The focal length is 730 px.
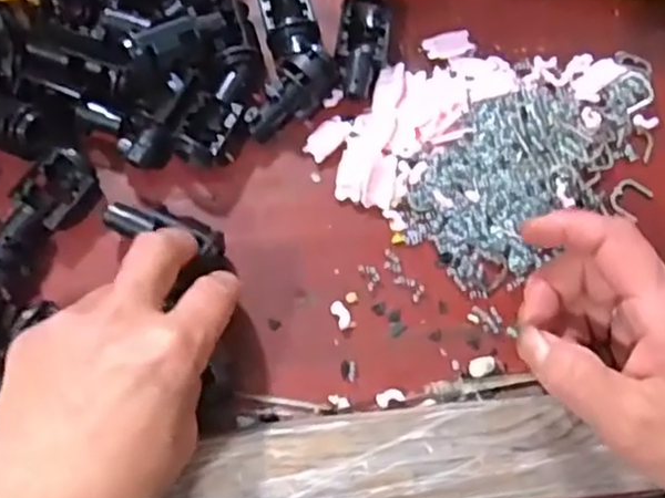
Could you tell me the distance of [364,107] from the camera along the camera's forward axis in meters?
0.36

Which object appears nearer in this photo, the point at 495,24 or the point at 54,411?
the point at 54,411

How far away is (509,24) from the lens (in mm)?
379

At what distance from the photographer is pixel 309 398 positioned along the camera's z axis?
323 millimetres

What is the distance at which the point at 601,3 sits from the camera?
383 millimetres

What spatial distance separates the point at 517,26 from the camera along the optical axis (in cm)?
37.9

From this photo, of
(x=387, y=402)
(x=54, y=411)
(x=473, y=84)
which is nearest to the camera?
(x=54, y=411)

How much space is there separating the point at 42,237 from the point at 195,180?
2.89 inches

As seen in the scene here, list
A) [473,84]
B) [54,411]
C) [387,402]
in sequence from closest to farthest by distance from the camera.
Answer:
1. [54,411]
2. [387,402]
3. [473,84]

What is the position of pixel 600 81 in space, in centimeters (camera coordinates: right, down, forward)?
(13.6, -8.5, 36.4)

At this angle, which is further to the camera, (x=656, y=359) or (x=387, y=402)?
(x=387, y=402)

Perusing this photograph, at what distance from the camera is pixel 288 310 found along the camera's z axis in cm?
33.4

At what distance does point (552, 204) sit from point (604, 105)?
6.3 cm

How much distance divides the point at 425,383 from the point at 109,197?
0.556ft

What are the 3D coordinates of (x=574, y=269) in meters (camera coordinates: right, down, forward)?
(0.098, 0.008, 0.295)

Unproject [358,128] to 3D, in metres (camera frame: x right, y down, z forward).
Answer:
(0.013, -0.059, 0.353)

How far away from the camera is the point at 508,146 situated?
34.6cm

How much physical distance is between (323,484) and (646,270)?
149mm

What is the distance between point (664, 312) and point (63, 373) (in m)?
0.21

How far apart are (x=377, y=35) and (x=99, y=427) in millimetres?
225

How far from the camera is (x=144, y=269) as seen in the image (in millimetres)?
269

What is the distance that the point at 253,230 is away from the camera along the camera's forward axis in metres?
0.34

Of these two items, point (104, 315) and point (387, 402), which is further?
point (387, 402)
